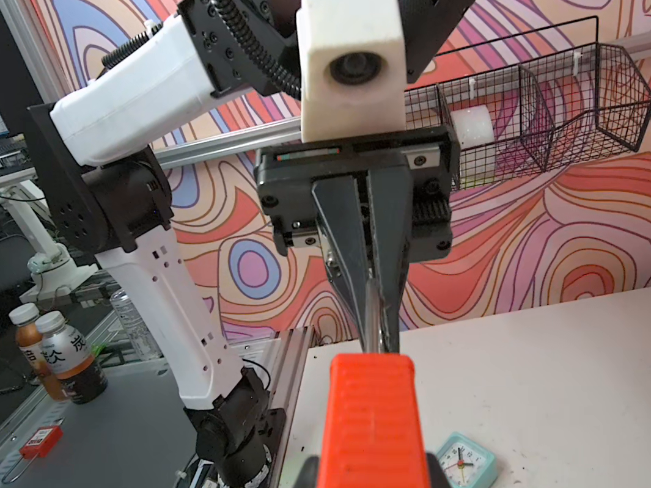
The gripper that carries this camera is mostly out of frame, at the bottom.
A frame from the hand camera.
**Question:** How far must the fingertips go to be at the mint alarm clock at <465, 465>?
[A] 0.852 meters [B] 0.438 meters
**Answer:** B

